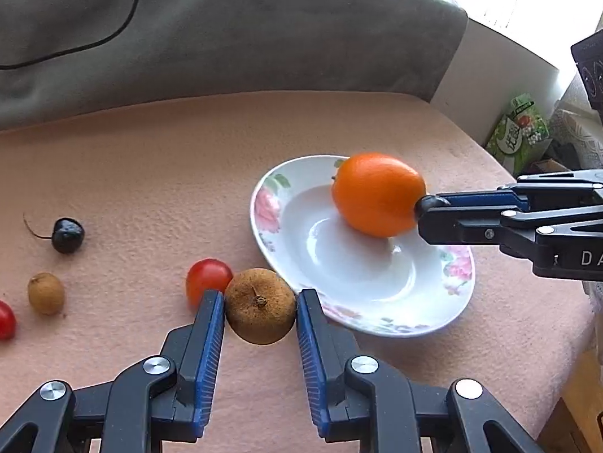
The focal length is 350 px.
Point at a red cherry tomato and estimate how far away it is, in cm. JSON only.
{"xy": [209, 274], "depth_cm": 20.0}
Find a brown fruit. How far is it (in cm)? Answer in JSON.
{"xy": [259, 297], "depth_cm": 11.6}
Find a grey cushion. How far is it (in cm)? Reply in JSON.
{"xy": [231, 14], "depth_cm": 30.0}
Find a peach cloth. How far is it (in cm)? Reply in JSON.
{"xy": [158, 180], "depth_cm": 28.4}
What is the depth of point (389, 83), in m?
0.484
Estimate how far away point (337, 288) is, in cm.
22.8
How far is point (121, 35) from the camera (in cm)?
27.0
